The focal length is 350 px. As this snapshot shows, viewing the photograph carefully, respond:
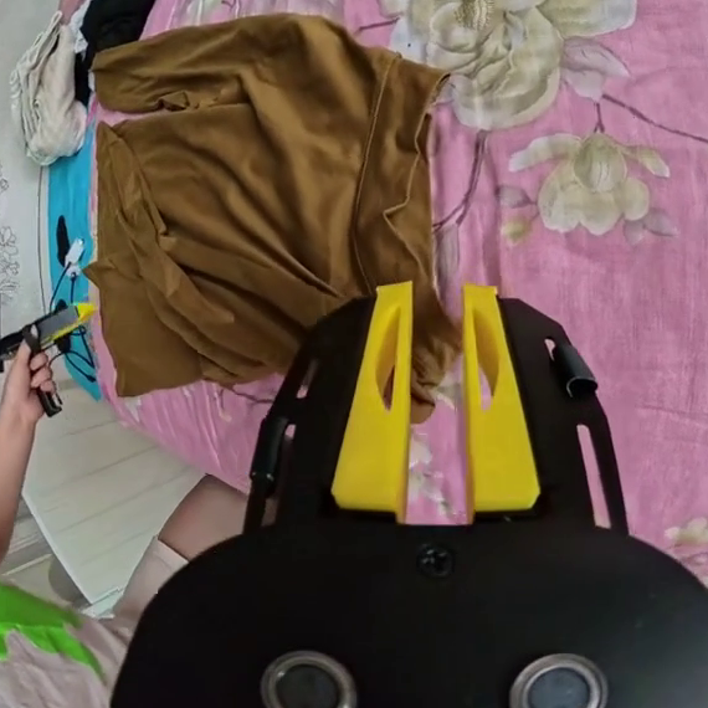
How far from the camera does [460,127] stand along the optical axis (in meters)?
0.196

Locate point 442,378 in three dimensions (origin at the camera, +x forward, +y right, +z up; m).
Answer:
(0.253, 0.065, -0.019)

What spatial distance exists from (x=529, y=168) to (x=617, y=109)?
0.227ft

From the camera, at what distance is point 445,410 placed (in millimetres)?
261

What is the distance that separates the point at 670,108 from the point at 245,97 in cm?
36.8

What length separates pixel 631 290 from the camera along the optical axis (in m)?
0.157

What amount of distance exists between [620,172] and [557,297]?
0.088 m

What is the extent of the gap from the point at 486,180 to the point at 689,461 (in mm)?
242

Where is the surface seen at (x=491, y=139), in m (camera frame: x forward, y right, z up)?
(0.185, 0.086, 0.139)

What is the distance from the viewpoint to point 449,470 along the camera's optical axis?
27.4 centimetres

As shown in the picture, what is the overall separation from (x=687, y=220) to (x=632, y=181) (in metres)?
0.041

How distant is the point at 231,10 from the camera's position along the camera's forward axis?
11.40 inches

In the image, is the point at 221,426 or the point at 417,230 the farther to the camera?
the point at 221,426

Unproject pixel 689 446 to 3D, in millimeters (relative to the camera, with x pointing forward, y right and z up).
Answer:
(155, 212, -75)

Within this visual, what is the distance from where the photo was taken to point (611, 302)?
167mm

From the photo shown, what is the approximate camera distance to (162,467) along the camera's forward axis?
5.431 feet

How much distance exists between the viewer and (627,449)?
0.599 feet

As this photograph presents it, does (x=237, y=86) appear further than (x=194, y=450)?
No

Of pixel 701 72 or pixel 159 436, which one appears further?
pixel 159 436

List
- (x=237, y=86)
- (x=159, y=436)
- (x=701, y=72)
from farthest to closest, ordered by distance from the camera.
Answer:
(x=159, y=436), (x=237, y=86), (x=701, y=72)

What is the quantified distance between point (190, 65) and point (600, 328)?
1.693 feet

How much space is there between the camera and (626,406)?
0.177m

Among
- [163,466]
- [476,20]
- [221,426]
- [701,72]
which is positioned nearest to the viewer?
[701,72]
